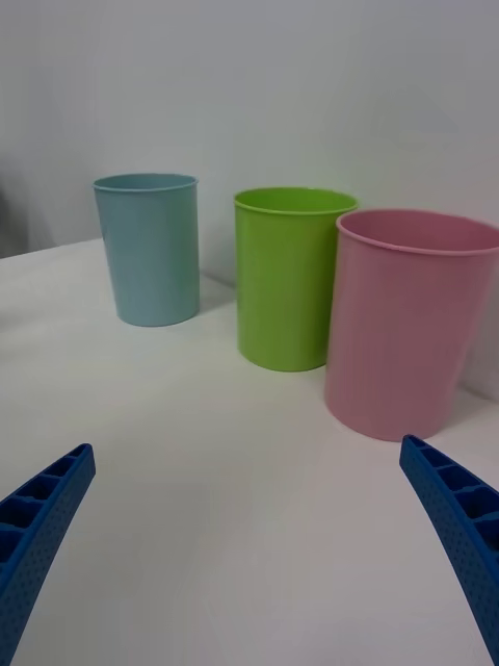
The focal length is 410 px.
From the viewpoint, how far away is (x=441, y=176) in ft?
1.569

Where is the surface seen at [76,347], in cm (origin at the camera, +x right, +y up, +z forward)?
(-26.0, -1.7, 62.9)

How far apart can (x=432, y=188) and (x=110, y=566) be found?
0.522 metres

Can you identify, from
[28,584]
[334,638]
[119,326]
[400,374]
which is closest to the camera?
[28,584]

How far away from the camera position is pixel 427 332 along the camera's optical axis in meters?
0.384

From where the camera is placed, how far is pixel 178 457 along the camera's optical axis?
0.435 meters

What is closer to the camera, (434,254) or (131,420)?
(434,254)

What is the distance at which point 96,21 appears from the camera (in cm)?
84.0

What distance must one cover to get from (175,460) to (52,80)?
1.104m

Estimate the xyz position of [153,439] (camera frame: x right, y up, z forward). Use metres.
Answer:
(-0.103, -0.116, 0.456)

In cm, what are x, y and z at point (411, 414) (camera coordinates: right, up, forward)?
(17.7, -8.4, 43.6)

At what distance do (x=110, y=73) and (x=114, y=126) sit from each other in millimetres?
104

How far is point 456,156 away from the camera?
459 mm

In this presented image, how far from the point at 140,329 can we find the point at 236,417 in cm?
27.1

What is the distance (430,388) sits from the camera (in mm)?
419

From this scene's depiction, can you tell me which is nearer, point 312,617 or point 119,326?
point 312,617

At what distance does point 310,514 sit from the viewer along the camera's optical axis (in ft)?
1.230

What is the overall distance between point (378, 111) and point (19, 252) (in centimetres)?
175.9

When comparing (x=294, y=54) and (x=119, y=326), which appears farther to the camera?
(x=119, y=326)

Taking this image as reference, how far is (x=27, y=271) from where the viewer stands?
2.991 feet

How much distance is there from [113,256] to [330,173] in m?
0.349

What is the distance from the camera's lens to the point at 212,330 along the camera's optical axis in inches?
26.72

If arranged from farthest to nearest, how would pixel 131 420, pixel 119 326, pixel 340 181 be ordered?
pixel 119 326
pixel 340 181
pixel 131 420
